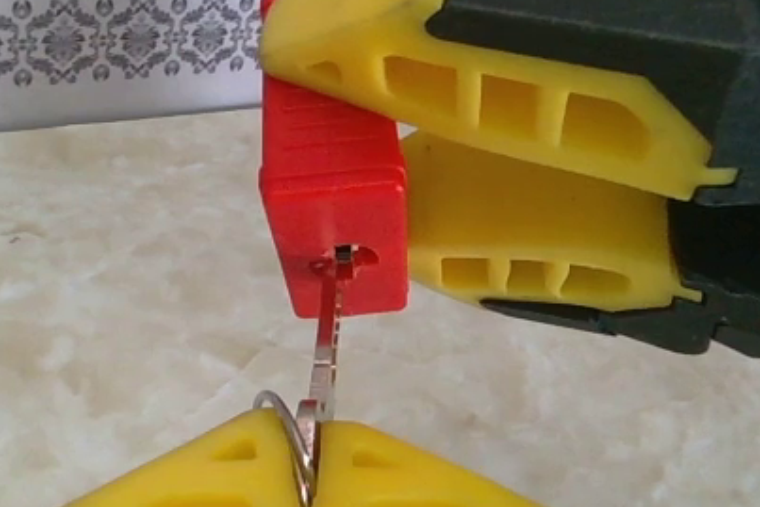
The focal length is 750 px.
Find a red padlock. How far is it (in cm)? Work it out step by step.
Position in the image: (329, 174)
Opposite edges: (263, 197), (404, 194)
Span in pixels = sqrt((404 - 263)^2 + (197 - 194)^2) = 141 px
Actual span ≈ 2.0 cm
Distance from the camera = focal length * actual span / span in pixels = 750 * 2.0 / 141 = 10.6 cm
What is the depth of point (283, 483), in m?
0.07
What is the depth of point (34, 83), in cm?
56.6
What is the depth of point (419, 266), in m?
0.14
